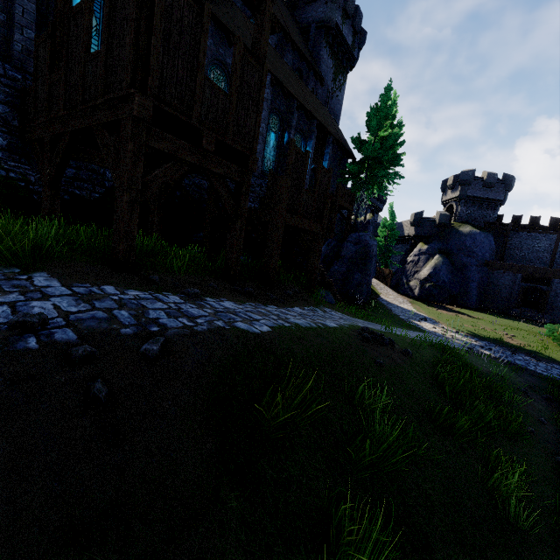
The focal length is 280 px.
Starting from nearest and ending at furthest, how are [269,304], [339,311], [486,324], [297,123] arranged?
[269,304]
[339,311]
[297,123]
[486,324]

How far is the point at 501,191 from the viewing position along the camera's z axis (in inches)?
1457

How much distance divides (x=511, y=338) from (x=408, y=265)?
762 inches

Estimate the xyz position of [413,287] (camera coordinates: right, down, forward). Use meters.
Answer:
(17.23, 0.96, 36.16)

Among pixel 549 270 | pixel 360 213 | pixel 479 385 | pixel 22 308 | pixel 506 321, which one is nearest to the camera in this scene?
pixel 22 308

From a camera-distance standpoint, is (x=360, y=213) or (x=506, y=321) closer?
(x=506, y=321)

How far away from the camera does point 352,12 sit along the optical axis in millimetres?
27312

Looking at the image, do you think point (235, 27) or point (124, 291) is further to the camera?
point (235, 27)

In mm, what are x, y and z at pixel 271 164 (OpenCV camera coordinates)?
(-564, -7801, 18984)

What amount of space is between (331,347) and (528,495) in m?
4.02

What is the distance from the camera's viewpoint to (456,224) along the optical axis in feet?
124

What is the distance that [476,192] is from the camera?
37281mm

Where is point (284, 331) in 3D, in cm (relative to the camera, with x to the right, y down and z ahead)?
(8, 84, 459)

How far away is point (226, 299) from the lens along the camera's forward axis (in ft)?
18.9

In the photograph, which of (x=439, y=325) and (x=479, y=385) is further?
(x=439, y=325)

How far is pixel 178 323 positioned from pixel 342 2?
117 ft

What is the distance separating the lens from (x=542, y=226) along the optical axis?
37.0 metres

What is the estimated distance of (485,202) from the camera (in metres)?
37.8

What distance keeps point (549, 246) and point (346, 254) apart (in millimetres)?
31726

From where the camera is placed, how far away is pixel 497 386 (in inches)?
352

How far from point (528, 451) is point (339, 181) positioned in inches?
959

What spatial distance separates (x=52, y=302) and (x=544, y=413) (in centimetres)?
1252

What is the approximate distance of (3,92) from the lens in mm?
7793
